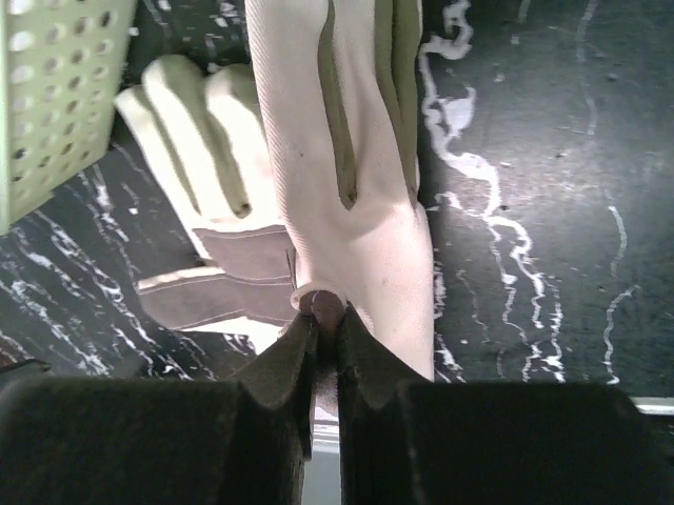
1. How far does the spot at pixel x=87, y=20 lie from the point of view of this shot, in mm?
Roughly 181 millimeters.
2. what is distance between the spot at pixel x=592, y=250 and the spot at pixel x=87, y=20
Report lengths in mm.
Roughly 260 millimeters.
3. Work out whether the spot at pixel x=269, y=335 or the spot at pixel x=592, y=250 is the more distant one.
The spot at pixel x=269, y=335.
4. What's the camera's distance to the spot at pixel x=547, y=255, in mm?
Roughly 214 millimeters.
